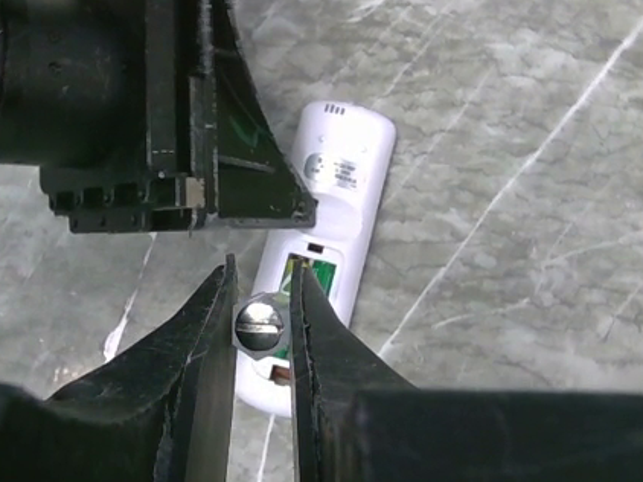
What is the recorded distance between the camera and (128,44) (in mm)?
178

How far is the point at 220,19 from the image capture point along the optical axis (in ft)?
0.671

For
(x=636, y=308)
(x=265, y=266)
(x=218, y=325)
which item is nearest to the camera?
(x=218, y=325)

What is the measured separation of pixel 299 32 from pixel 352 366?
0.241m

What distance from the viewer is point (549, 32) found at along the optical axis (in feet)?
0.976

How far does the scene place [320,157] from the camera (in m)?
0.266

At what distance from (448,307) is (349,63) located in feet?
0.415

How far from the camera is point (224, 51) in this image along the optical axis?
0.209 metres

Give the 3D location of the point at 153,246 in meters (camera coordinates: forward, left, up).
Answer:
(0.283, 0.081, -0.002)

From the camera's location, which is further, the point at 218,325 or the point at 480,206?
the point at 480,206

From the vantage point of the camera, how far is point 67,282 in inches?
11.01

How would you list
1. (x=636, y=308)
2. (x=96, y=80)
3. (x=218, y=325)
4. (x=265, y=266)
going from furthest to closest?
(x=636, y=308), (x=265, y=266), (x=96, y=80), (x=218, y=325)

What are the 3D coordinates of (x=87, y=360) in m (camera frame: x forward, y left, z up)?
(0.277, 0.109, -0.056)

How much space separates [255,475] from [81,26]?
202 millimetres

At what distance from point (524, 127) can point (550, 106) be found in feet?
0.056

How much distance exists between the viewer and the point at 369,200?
26.7 centimetres

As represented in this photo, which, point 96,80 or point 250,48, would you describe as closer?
point 96,80

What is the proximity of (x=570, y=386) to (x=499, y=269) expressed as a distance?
0.200 ft

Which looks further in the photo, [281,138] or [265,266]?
[281,138]

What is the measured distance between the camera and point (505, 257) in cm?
28.6

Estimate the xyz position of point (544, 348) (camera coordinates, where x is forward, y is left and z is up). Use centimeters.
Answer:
(28.3, -10.1, -4.9)

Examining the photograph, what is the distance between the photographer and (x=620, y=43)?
298 mm

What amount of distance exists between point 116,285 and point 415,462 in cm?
26.8
